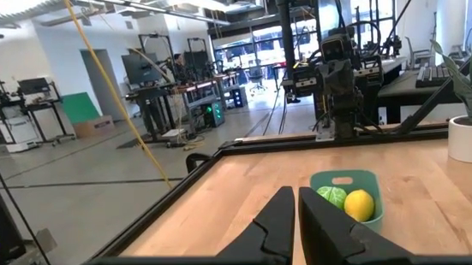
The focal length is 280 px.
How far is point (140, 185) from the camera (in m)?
3.241
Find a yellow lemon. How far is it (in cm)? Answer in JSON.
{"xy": [360, 203], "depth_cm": 40.5}
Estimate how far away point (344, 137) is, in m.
0.768
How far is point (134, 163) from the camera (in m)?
4.081
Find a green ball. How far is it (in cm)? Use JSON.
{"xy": [333, 193], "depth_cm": 43.7}
